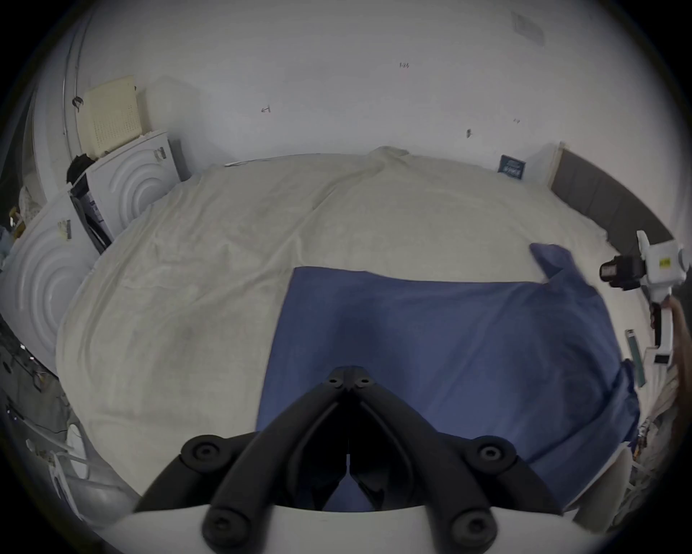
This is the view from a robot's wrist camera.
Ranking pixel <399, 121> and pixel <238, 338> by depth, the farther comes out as pixel <399, 121>.
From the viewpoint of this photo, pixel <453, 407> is 6.4 inches away.
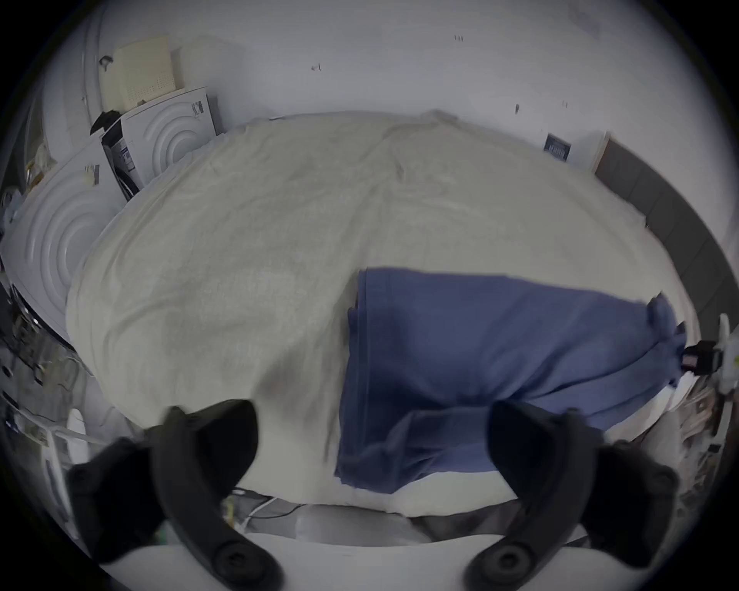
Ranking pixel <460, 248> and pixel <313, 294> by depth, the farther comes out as pixel <460, 248>.
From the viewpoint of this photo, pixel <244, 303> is 7.0 inches away.
